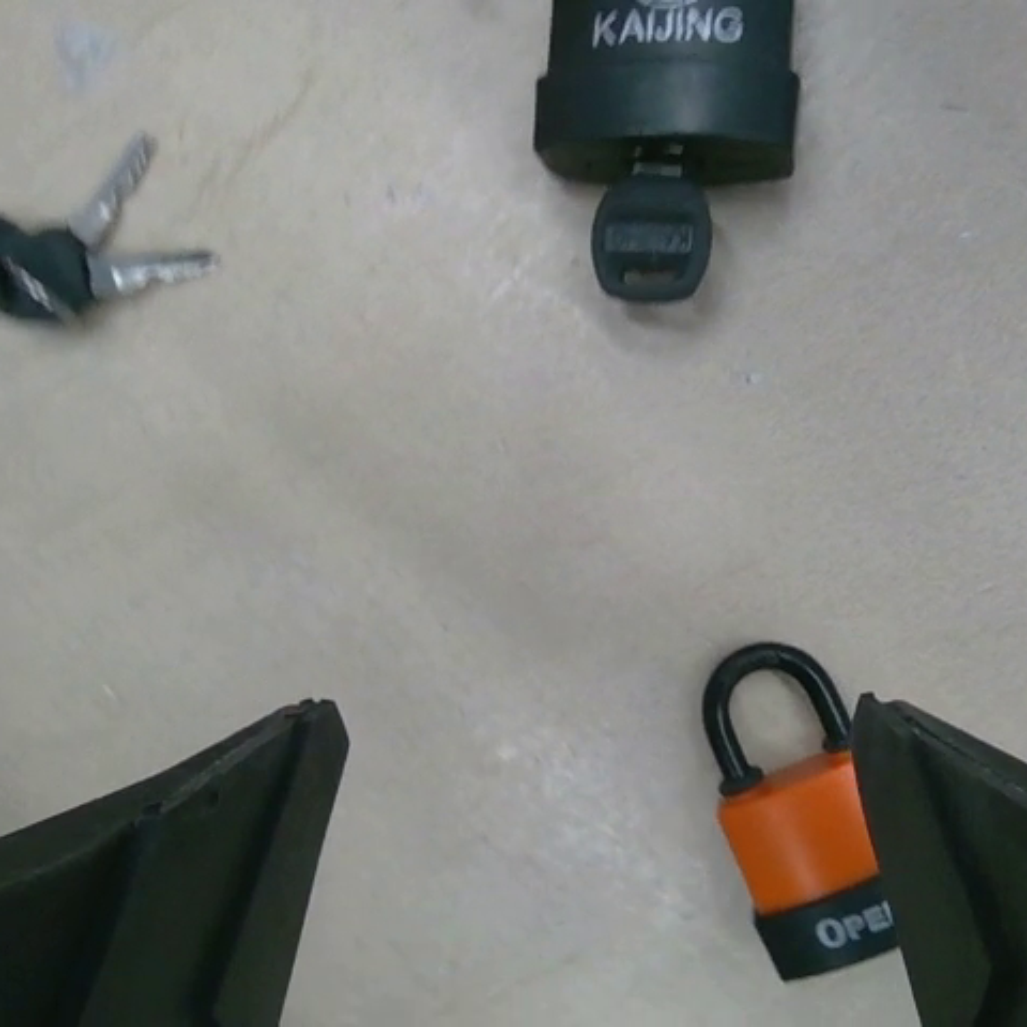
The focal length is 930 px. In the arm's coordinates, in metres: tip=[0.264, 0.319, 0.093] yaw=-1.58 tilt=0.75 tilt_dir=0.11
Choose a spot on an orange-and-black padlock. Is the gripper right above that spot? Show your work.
Orange-and-black padlock: pixel (790, 811)
Spot straight below the gripper: (637, 611)
Offset right in the image: about 0.036 m
Offset up in the image: about -0.041 m
Image right, in the arm's axes = (cos(yaw), sin(yaw)) = (cos(-1.58), sin(-1.58)) = (-0.009, -1.000)
Image up, in the arm's axes = (-sin(yaw), cos(yaw)) = (1.000, -0.009)
Move = offset right * image right + offset up * image up = 0.036 * (-0.009, -1.000) + (-0.041) * (1.000, -0.009) = (-0.041, -0.036) m
Target = tip + move = (0.264, 0.319) + (-0.041, -0.036) = (0.223, 0.283) m
Distance to move = sqrt((-0.041)^2 + (-0.036)^2) = 0.055 m
Lined up (within 0.02 m)? 0.055 >= 0.02, so no
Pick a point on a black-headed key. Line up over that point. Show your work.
Black-headed key: pixel (35, 277)
Spot straight below the gripper: (637, 611)
Offset right in the image: about -0.146 m
Offset up in the image: about 0.082 m
Image right, in the arm's axes = (cos(yaw), sin(yaw)) = (cos(-1.58), sin(-1.58)) = (-0.009, -1.000)
Image up, in the arm's axes = (-sin(yaw), cos(yaw)) = (1.000, -0.009)
Move = offset right * image right + offset up * image up = -0.146 * (-0.009, -1.000) + 0.082 * (1.000, -0.009) = (0.083, 0.145) m
Target = tip + move = (0.264, 0.319) + (0.083, 0.145) = (0.347, 0.464) m
Distance to move = sqrt(0.083^2 + 0.145^2) = 0.167 m
Lined up already (within 0.02 m)? 0.167 >= 0.02, so no
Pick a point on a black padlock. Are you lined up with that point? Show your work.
Black padlock: pixel (670, 84)
Spot straight below the gripper: (637, 611)
Offset right in the image: about 0.009 m
Offset up in the image: about 0.114 m
Image right, in the arm's axes = (cos(yaw), sin(yaw)) = (cos(-1.58), sin(-1.58)) = (-0.009, -1.000)
Image up, in the arm's axes = (-sin(yaw), cos(yaw)) = (1.000, -0.009)
Move = offset right * image right + offset up * image up = 0.009 * (-0.009, -1.000) + 0.114 * (1.000, -0.009) = (0.114, -0.010) m
Target = tip + move = (0.264, 0.319) + (0.114, -0.010) = (0.378, 0.309) m
Distance to move = sqrt(0.114^2 + (-0.010)^2) = 0.114 m
Lined up (within 0.02 m)? 0.114 >= 0.02, so no
